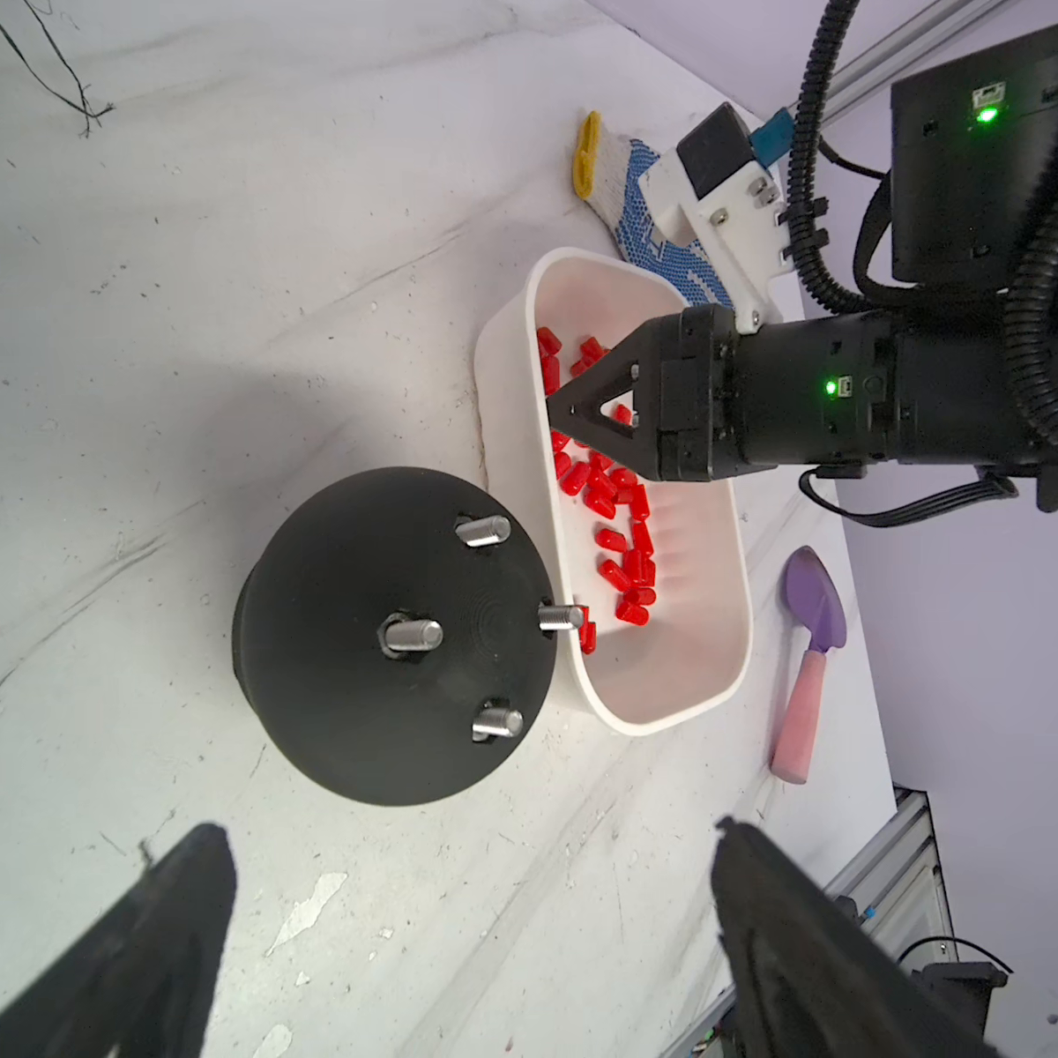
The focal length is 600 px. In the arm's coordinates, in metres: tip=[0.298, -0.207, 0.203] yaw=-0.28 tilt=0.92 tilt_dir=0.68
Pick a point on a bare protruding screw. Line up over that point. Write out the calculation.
Bare protruding screw: pixel (489, 531)
Spot straight below the gripper: (208, 752)
Offset right in the image ≈ 0.051 m
Offset up in the image ≈ 0.069 m
Image right, in the arm's axes = (cos(yaw), sin(yaw)) = (cos(-0.28), sin(-0.28)) = (0.961, -0.276)
Image up, in the arm's axes = (-sin(yaw), cos(yaw)) = (0.276, 0.961)
Move = offset right × image right + offset up × image up = 0.051 × (0.961, -0.276) + 0.069 × (0.276, 0.961) = (0.068, 0.052) m
Goal = tip + move = (0.298, -0.207) + (0.068, 0.052) = (0.366, -0.155) m
Distance to move = √(0.068² + 0.052²) = 0.086 m
Already lined up (within 0.02 m)? 0.086 ≥ 0.02, so no
